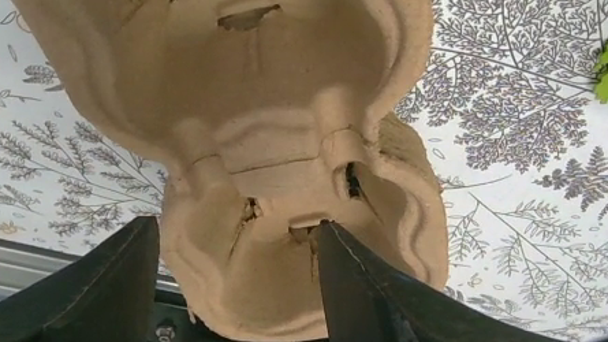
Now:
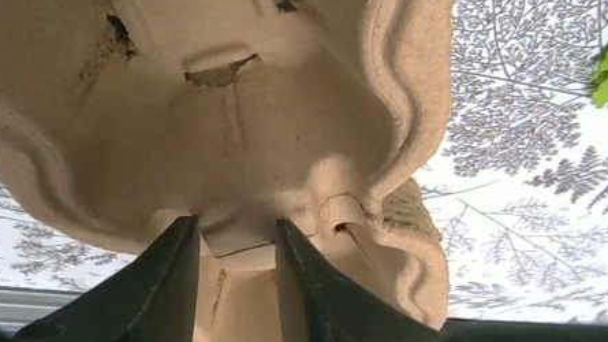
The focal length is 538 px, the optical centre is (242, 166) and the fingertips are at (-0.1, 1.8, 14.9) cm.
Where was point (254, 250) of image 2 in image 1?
[264, 170]
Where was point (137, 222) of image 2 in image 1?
[163, 132]
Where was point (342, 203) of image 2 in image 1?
[345, 137]
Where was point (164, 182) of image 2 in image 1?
[191, 104]
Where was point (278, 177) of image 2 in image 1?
[286, 98]
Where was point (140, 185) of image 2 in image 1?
[171, 104]
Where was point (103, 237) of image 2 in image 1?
[134, 139]
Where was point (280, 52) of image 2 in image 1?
[299, 4]
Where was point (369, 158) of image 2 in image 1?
[367, 83]
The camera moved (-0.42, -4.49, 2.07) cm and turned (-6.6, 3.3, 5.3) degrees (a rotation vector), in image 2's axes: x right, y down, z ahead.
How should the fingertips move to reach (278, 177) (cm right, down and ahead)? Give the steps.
In image 1: (286, 98)
Lens distortion: small
With the camera's turn undone = (286, 98) rotated by (6.6, -3.3, -5.3) degrees = (246, 32)
Parallax in y = 32 − 177 = -145 px
Pixels from centre = 32 − 166 = -134 px
Depth = (focal length × move down − pixels from centre × move ahead) / parallax = (538 × (-4.49) − (-134) × 2.07) / (-145) = (-2415.62 − (-277.38)) / (-145) = -2138.24 / (-145) = 14.7 cm
Right of the camera = (x − centre x) × depth / focal length = (278 − 242) × 14.7 / 538 = 1.0 cm
Down from the camera = (y − centre y) × depth / focal length = (177 − 166) × 14.7 / 538 = 0.3 cm
Offset = (right, down, depth) − fingertips = (1.0, 0.3, 14.7) − (-0.1, 1.8, 14.9) = (1.1, -1.5, -0.2) cm
Is that point where the fingertips would close? maybe
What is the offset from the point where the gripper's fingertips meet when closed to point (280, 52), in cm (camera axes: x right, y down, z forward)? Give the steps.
In image 1: (299, 4)
Lens distortion: small
With the camera's turn undone = (299, 4) rotated by (6.6, -3.3, -5.3) degrees = (251, -69)
Parallax in y = -69 − 52 = -121 px
Pixels from centre = -69 − 166 = -235 px
Depth = (focal length × move down − pixels from centre × move ahead) / parallax = (538 × (-4.49) − (-235) × 2.07) / (-121) = (-2415.62 − (-486.45)) / (-121) = -1929.17 / (-121) = 15.9 cm
Right of the camera = (x − centre x) × depth / focal length = (280 − 242) × 15.9 / 538 = 1.1 cm
Down from the camera = (y − centre y) × depth / focal length = (52 − 166) × 15.9 / 538 = -3.4 cm
Offset = (right, down, depth) − fingertips = (1.1, -3.4, 15.9) − (-0.1, 1.8, 14.9) = (1.2, -5.2, 1.0) cm
Is that point where the fingertips would close? no
